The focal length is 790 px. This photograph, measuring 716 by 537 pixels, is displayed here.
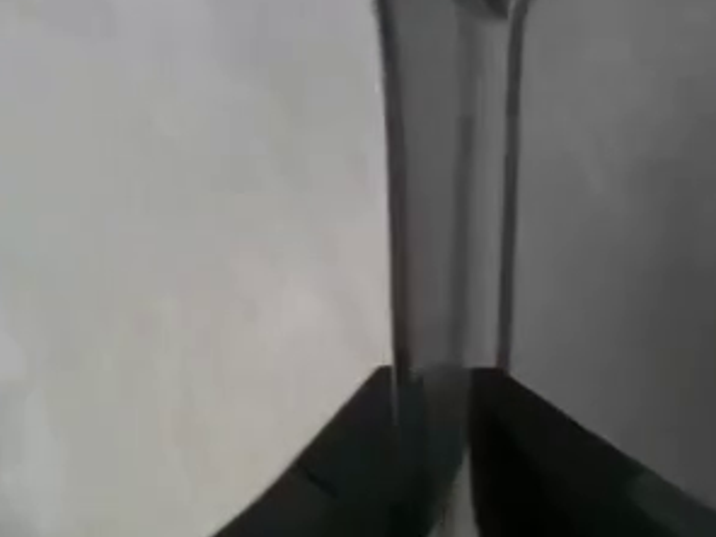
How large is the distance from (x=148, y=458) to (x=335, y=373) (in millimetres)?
77

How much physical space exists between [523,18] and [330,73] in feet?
0.173

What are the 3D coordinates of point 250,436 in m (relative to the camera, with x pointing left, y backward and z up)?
(0.029, -0.213, -0.046)

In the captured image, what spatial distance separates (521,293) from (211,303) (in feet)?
0.311

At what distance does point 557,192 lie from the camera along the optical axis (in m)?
0.159

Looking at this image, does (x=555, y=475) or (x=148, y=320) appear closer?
(x=555, y=475)

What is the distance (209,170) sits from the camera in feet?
0.726

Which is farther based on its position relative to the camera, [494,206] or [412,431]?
[494,206]

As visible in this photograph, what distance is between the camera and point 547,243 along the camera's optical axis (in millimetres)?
160

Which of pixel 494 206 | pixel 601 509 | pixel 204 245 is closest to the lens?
pixel 601 509

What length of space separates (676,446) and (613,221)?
44mm

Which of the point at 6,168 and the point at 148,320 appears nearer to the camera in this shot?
the point at 148,320

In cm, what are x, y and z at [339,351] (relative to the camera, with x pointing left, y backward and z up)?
(0.4, -19.5, -2.1)

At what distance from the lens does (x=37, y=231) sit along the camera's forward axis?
27.1 centimetres

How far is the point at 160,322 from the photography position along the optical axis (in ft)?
0.767

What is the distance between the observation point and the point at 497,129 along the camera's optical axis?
6.55 inches

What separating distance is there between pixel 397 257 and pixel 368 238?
10 millimetres

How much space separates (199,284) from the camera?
0.224m

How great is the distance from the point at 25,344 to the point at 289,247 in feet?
0.408

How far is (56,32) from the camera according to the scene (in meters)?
0.263

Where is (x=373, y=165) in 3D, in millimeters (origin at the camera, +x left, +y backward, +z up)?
(-4, -188, 24)

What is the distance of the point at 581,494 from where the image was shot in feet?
0.226

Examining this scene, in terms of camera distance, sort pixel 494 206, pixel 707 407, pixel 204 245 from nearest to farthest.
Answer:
pixel 707 407 → pixel 494 206 → pixel 204 245
